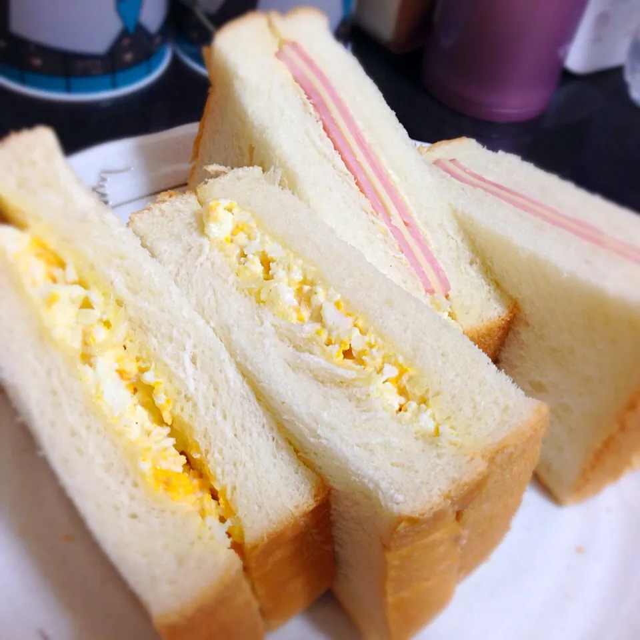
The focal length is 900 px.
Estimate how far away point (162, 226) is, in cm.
22.2
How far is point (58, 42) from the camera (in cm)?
27.1
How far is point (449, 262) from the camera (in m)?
0.24
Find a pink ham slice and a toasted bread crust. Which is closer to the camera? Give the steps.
Pink ham slice: at (364, 166), depth ≈ 24.8 cm
Toasted bread crust: at (501, 492), depth ≈ 20.4 cm
Depths: 20.4 < 24.8
Closer: toasted bread crust
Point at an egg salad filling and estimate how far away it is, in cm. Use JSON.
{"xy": [318, 313], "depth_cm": 21.0}
